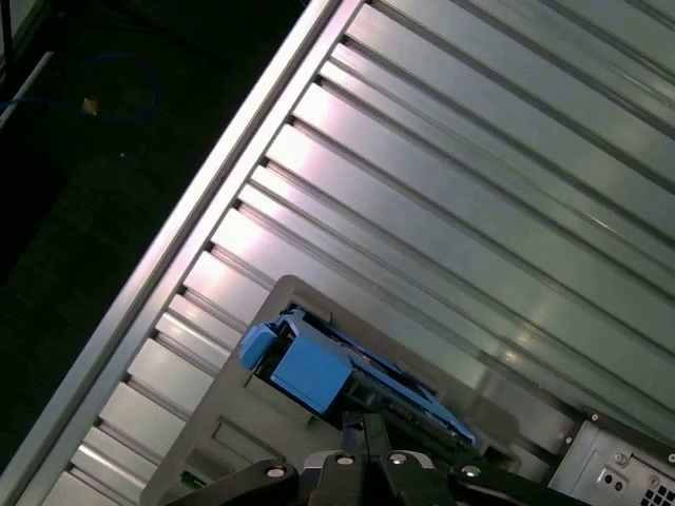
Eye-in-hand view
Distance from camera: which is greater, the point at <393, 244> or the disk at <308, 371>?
point at <393, 244>
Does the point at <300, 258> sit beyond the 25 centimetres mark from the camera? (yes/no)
Yes.
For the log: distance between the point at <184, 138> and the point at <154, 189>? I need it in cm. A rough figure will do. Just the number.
16
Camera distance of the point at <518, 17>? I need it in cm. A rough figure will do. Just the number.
34
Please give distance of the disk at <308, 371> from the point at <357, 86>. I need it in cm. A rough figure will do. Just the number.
25
